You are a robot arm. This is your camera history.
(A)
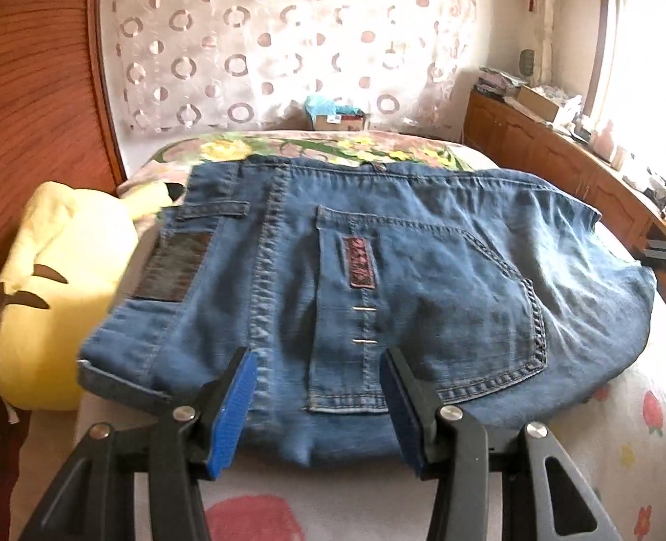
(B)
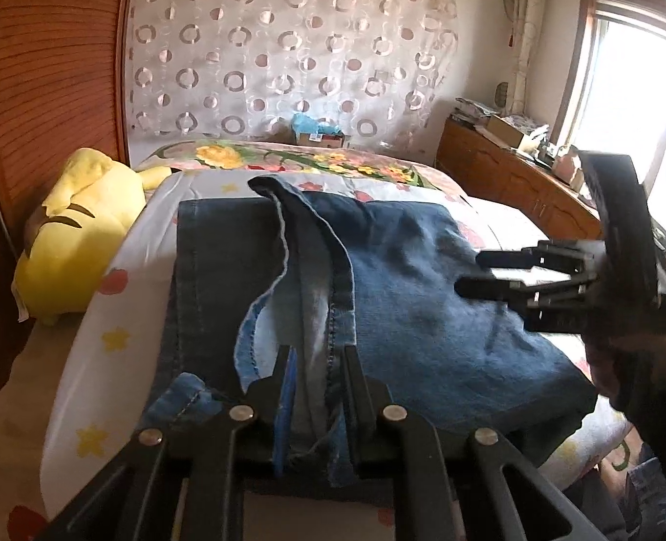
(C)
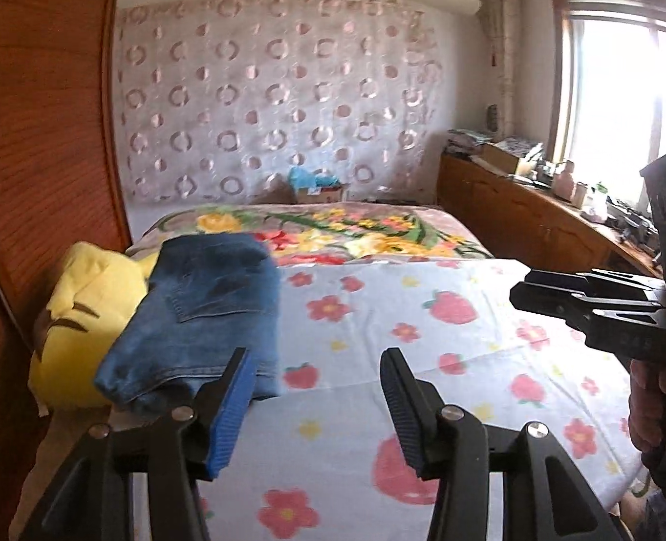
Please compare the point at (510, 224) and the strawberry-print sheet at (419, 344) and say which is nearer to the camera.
the strawberry-print sheet at (419, 344)
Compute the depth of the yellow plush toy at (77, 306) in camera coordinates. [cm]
approximately 40.7 centimetres
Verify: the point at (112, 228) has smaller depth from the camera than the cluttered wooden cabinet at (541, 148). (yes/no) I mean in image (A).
yes
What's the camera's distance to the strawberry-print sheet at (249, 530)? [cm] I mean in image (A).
approximately 9.5 centimetres
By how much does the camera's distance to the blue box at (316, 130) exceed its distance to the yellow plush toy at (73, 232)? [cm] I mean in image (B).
approximately 150.4 centimetres
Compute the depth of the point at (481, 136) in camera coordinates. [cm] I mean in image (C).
approximately 187.5 centimetres
